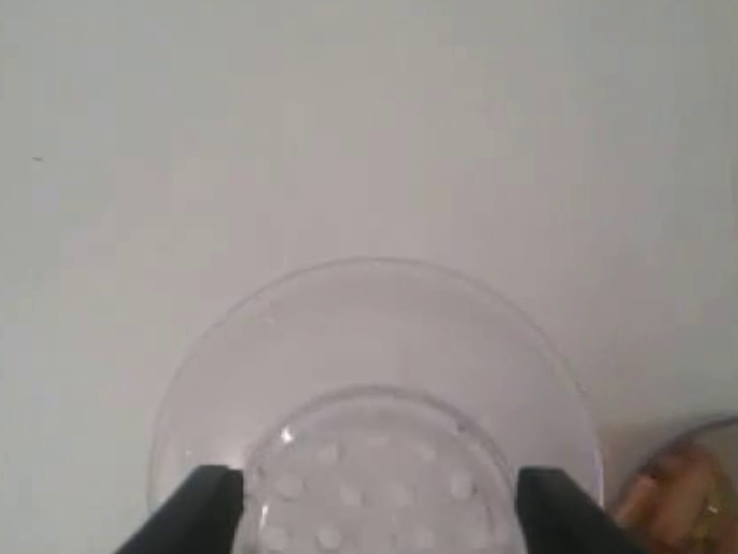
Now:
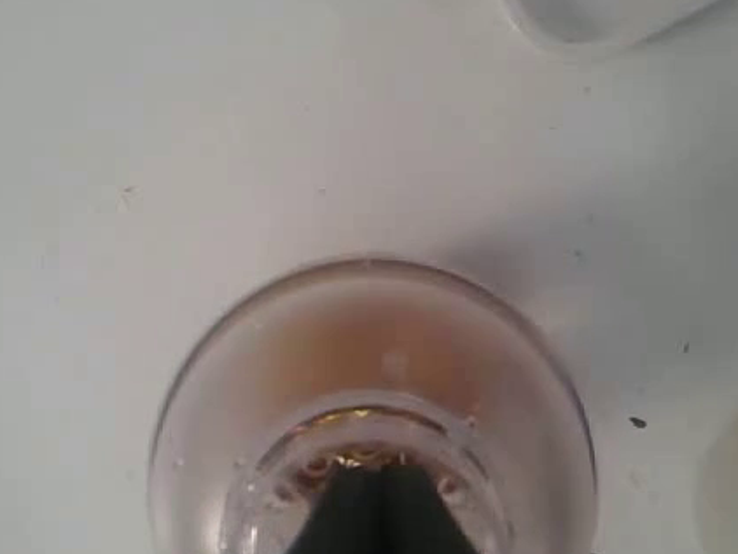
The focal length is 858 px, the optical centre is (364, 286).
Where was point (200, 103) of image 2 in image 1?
[529, 238]
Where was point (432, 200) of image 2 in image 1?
[703, 380]
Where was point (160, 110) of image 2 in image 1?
[494, 232]
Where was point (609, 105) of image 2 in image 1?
out of view
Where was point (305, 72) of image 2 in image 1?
[624, 241]
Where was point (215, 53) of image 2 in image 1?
[555, 202]
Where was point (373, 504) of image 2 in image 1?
on the gripper
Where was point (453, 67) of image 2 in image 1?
out of view
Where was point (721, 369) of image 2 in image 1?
out of view
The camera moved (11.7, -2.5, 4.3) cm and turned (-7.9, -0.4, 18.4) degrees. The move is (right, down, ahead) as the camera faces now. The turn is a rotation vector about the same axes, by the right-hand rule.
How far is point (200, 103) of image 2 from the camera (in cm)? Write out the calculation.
In image 1: (529, 238)
Lens distortion: small
Corrected for the turn = (529, 238) rotated by (7.9, 0.4, -18.4) degrees = (495, 67)
Disparity in x = 495 - 200 = 295 px
Pixels from centre = 495 - 364 = 131 px
Depth = (focal length * move right - pixels from centre * move ahead) / disparity = (858 * 11.7 - 131 * 4.3) / 295 = (10038.6 - 563.3) / 295 = 9475.3 / 295 = 32.1 cm
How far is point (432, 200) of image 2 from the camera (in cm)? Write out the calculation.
In image 1: (703, 380)
Lens distortion: small
Corrected for the turn = (703, 380) rotated by (7.9, 0.4, -18.4) degrees = (704, 150)
Disparity in x = 704 - 432 = 272 px
Pixels from centre = 704 - 364 = 340 px
Depth = (focal length * move right - pixels from centre * move ahead) / disparity = (858 * 11.7 - 340 * 4.3) / 272 = (10038.6 - 1462) / 272 = 8576.6 / 272 = 31.5 cm
